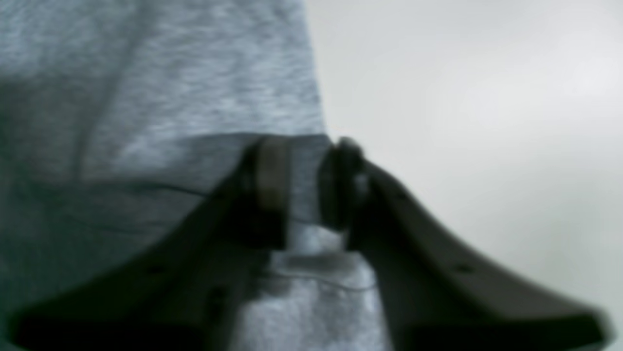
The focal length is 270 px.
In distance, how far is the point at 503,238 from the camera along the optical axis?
12.1 centimetres

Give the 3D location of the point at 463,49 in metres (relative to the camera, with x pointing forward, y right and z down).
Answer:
(0.108, 0.061, -0.051)

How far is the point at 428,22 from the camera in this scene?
0.106 metres

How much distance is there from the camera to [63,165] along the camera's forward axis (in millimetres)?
110

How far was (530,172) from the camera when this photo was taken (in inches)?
4.54

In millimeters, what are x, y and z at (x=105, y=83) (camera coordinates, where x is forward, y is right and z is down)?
(108, -85, -38)

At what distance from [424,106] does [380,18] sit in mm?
40

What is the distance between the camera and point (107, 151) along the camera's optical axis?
0.354ft

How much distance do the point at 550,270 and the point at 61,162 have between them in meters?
0.222

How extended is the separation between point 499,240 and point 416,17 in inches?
4.08

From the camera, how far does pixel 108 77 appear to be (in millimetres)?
108

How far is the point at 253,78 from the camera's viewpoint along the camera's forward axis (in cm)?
11.1

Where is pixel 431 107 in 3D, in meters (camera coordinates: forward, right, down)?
(0.111, 0.050, -0.028)

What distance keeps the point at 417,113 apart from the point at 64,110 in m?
0.147

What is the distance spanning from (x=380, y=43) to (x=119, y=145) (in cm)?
11.4

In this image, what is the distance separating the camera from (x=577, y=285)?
0.124 metres

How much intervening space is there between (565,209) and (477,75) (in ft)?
0.238

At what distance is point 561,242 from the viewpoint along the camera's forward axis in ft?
0.395
